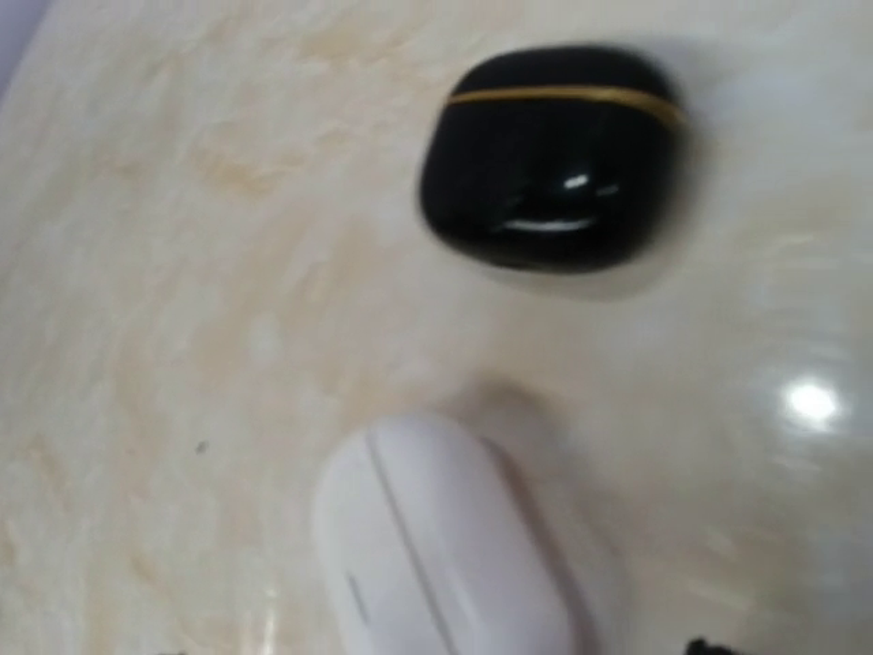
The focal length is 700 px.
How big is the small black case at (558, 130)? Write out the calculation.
Physical span ~ 4.3 cm
Edge pixels: (523, 267), (580, 46)
Span in the image = sqrt((580 - 523)**2 + (267 - 46)**2) = 228 px
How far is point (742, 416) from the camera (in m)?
0.11
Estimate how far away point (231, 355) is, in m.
0.20
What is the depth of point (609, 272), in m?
0.13
